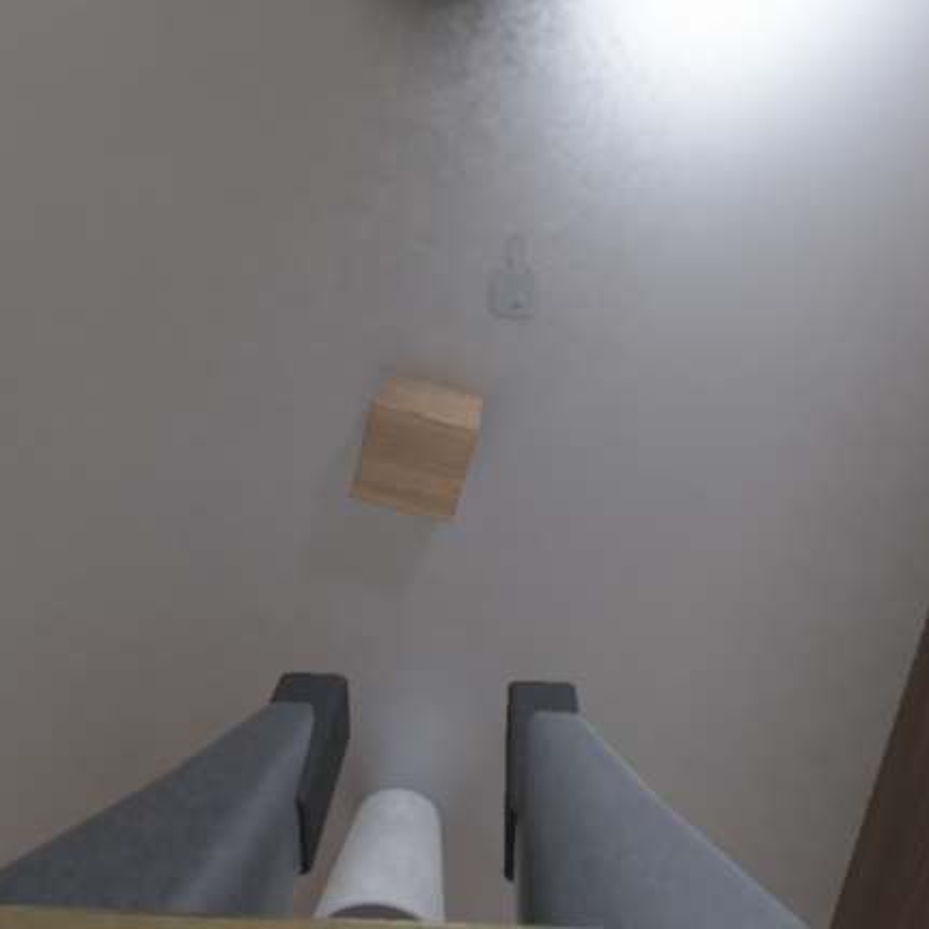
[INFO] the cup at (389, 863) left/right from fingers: 6.5 cm left
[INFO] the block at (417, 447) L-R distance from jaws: 3.9 cm left
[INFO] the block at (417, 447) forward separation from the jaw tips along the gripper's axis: 28.2 cm
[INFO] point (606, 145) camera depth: 40.9 cm
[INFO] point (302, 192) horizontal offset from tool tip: 10.7 cm left
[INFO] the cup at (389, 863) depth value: 47.1 cm
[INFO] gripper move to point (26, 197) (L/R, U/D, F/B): 26.6 cm left, 5.9 cm up, 34.4 cm forward
